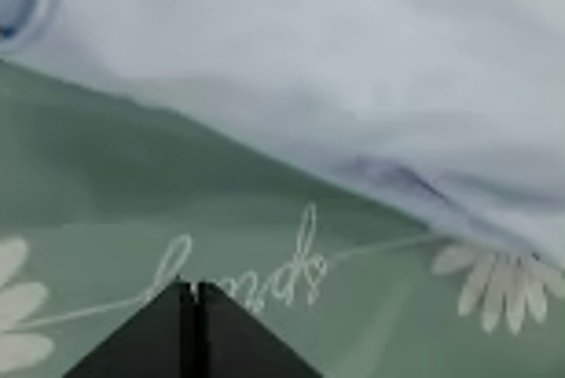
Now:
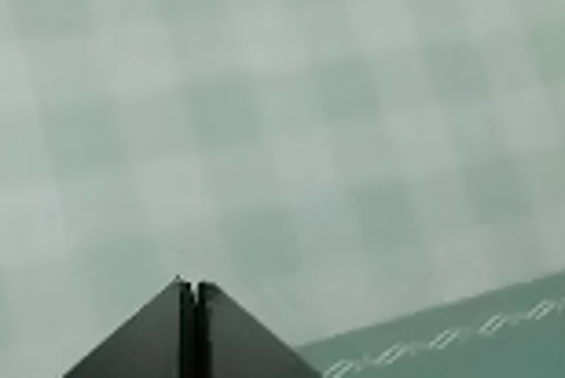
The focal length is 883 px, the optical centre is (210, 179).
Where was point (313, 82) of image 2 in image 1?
out of view
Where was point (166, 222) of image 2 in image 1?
out of view
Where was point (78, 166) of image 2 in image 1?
out of view
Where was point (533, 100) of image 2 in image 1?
out of view
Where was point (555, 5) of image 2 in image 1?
out of view
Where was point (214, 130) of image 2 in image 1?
out of view
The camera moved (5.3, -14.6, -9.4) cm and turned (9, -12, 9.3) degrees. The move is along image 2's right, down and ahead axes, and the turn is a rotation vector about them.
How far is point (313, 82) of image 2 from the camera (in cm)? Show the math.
Match in image 1: out of view, so can't triangulate
Depth by eye ≈ 51.1 cm
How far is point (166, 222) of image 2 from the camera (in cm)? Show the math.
Match in image 1: out of view, so can't triangulate
Depth by eye ≈ 46.1 cm
